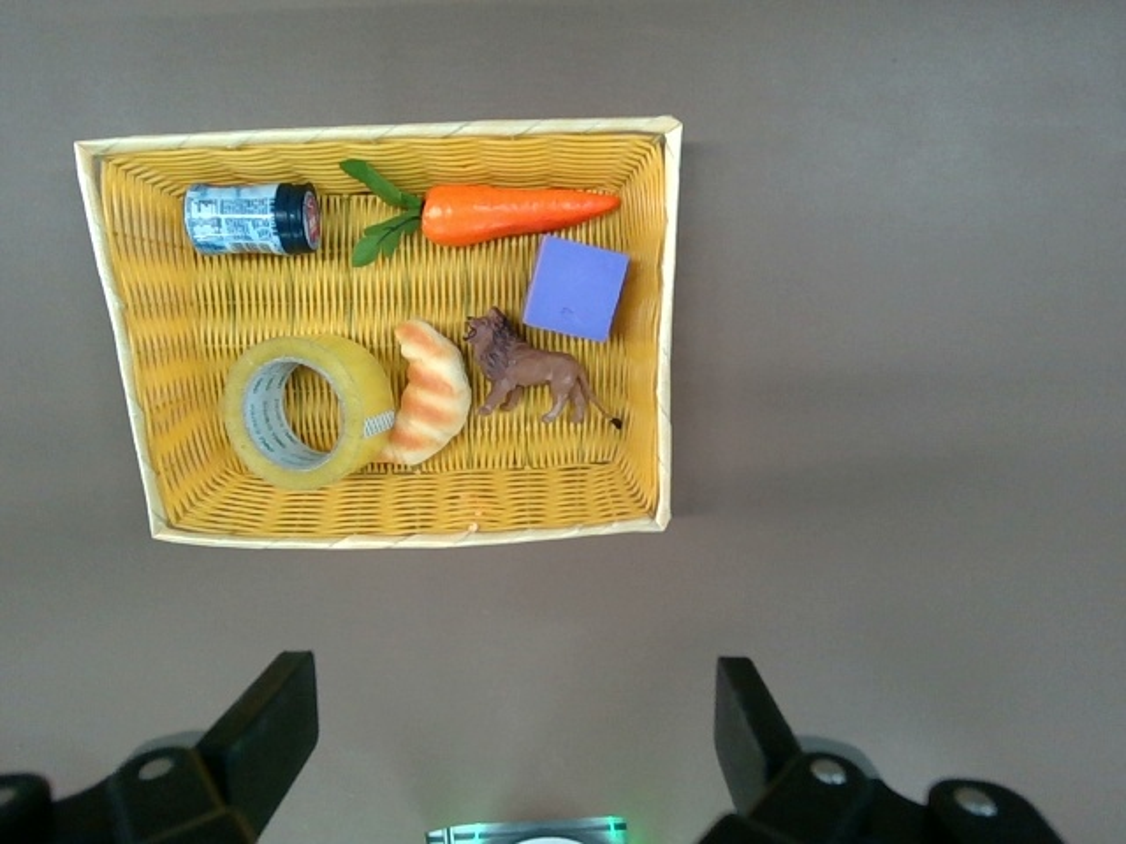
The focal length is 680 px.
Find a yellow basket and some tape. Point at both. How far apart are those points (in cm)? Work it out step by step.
Yellow basket: pixel (518, 479), depth: about 55.1 cm
Tape: pixel (268, 443), depth: about 49.9 cm
Difference across the image: about 18.3 cm
Depth difference = 55.1 - 49.9 = 5.2 cm
Straight-line distance = sqrt(difference across the image^2 + depth difference^2) = sqrt(18.3^2 + 5.2^2) = 19.0 cm
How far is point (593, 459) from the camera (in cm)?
55.9
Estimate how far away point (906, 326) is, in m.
0.55
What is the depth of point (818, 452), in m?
0.57
